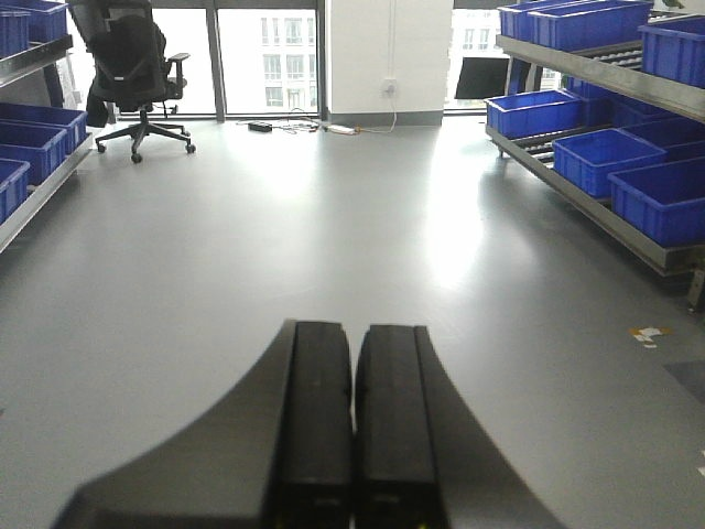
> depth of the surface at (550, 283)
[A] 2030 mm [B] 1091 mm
A
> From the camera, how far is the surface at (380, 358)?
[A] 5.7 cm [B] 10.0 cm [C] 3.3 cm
B
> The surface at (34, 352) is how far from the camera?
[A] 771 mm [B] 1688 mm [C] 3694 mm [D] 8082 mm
B
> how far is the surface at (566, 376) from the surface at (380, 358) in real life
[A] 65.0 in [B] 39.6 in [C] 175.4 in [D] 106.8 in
A
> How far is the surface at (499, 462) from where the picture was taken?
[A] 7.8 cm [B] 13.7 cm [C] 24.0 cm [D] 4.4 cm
A
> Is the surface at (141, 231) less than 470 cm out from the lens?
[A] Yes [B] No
A
